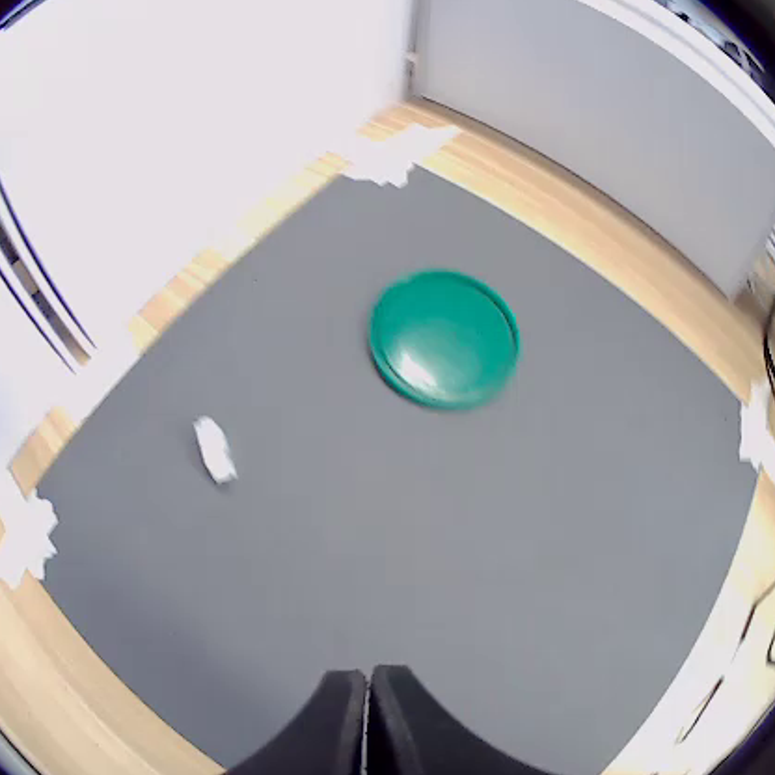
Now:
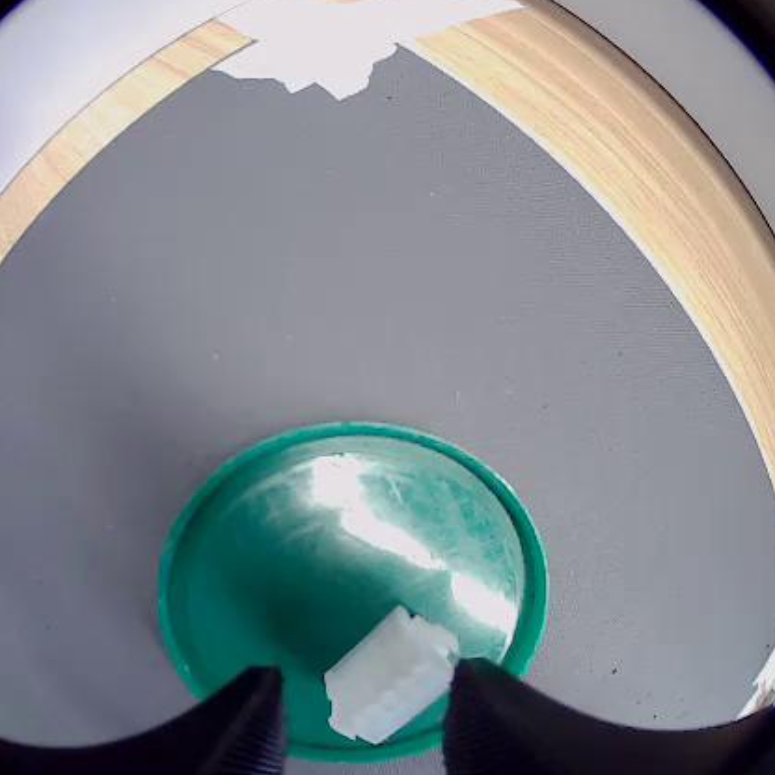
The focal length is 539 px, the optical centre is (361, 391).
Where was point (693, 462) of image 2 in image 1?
[571, 290]
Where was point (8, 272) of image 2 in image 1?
[267, 246]
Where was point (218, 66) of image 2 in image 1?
[347, 176]
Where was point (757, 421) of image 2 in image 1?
[611, 278]
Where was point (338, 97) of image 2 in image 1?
[400, 189]
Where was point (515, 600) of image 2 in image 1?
[504, 326]
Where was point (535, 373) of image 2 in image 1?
[489, 263]
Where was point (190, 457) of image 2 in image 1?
[377, 293]
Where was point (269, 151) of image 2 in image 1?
[381, 208]
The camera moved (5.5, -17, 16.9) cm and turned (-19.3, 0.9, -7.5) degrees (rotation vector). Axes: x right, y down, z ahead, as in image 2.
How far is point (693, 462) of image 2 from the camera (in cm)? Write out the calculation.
In image 1: (571, 290)
Lens distortion: too large to triangulate
Estimated depth ≈ 11.5 cm
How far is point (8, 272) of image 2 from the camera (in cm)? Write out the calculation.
In image 1: (267, 246)
Lens distortion: too large to triangulate
Estimated depth ≈ 10.9 cm
